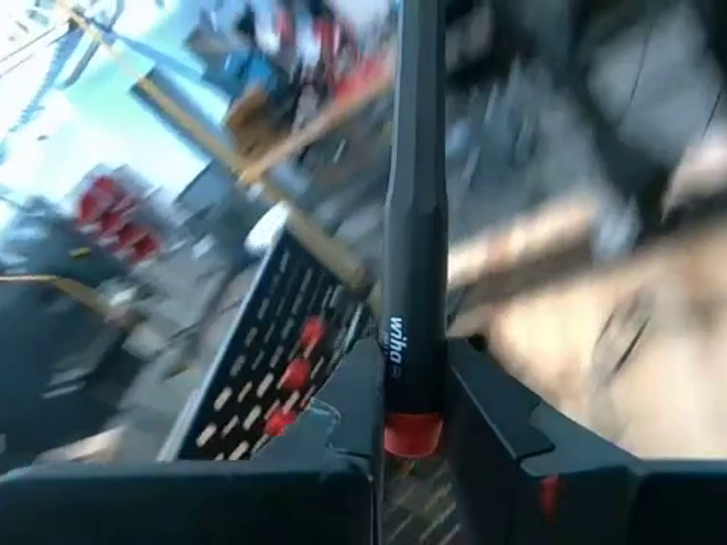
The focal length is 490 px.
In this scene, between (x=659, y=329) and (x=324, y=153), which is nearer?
(x=659, y=329)

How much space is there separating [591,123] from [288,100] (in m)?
1.963

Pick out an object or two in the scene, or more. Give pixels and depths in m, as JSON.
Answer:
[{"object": "dark screwdriver", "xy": [409, 227], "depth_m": 0.098}]

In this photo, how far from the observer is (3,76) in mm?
3719

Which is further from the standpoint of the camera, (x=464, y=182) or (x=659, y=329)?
(x=464, y=182)

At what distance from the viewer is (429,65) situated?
0.101 metres

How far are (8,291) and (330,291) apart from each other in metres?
2.460

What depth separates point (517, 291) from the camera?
31.90 inches

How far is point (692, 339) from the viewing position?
55.6cm

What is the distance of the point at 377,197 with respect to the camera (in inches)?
116.41

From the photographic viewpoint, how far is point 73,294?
240.1cm

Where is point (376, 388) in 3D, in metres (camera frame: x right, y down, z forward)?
(0.002, 0.018, 0.078)

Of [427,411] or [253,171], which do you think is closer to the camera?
[427,411]

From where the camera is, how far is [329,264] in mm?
439

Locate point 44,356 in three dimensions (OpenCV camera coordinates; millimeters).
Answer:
(-1522, 402, 2354)

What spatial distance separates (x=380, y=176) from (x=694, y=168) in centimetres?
192.6

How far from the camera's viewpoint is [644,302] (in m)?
0.633

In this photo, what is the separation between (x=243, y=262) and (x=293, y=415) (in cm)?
377.6
